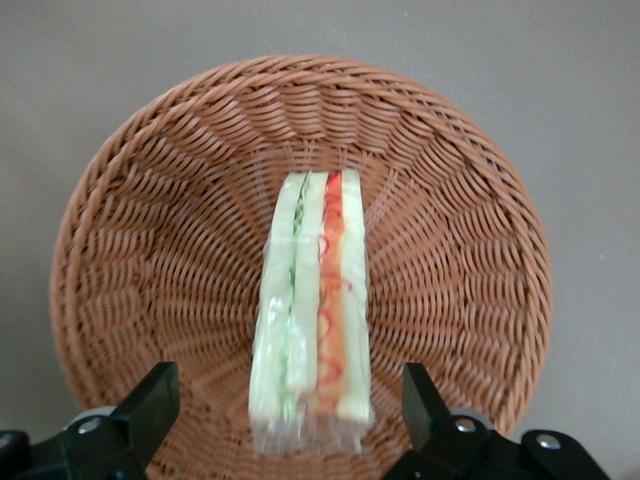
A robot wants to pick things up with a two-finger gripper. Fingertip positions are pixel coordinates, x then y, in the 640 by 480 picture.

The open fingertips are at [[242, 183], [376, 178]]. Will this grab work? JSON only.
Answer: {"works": false, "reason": "slips"}

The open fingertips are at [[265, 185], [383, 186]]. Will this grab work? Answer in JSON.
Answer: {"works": false, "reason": "slips"}

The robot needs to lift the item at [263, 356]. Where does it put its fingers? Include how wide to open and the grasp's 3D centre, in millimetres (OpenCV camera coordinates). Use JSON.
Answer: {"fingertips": [[222, 337], [399, 348]], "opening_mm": 83, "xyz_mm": [-6, 46, 181]}

